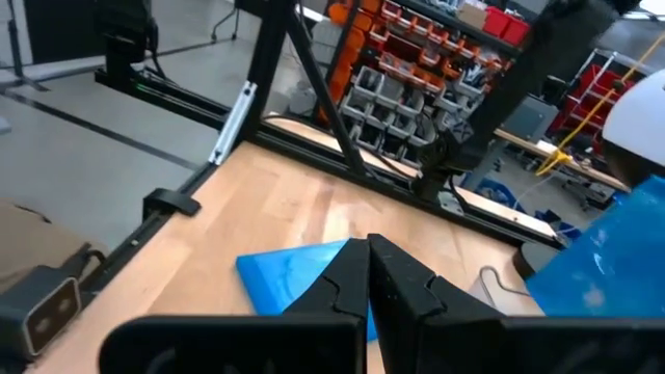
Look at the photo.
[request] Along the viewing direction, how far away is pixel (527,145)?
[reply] Approximately 204.9 centimeters.
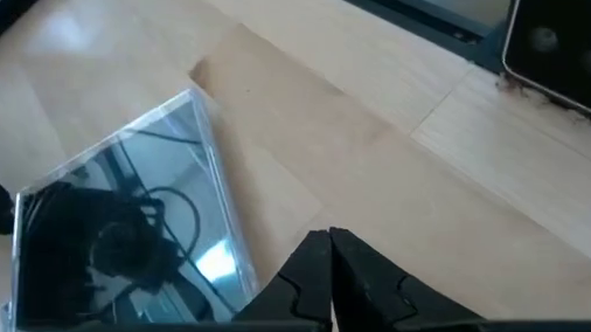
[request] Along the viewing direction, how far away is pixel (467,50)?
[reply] Approximately 16.6 centimeters.
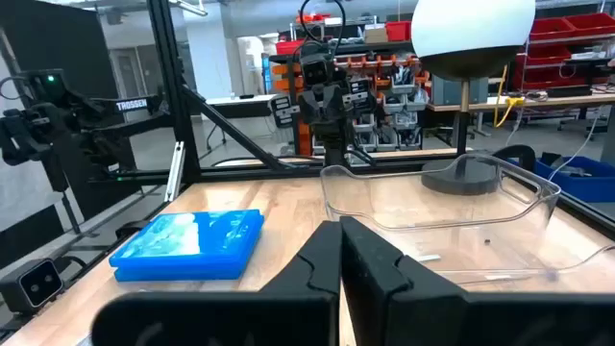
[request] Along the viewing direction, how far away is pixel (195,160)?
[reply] Approximately 75.6 centimeters.
